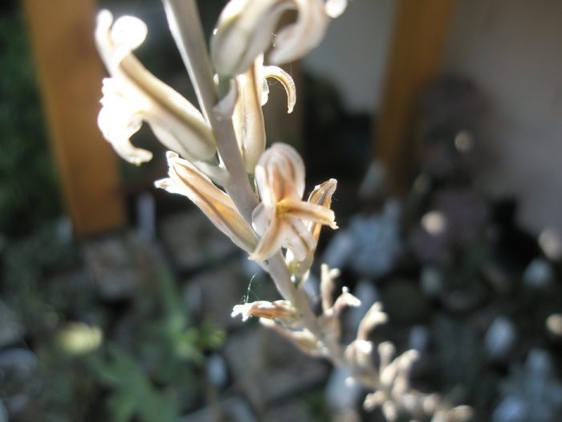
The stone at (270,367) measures 9 cm across.
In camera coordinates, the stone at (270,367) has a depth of 68 cm.
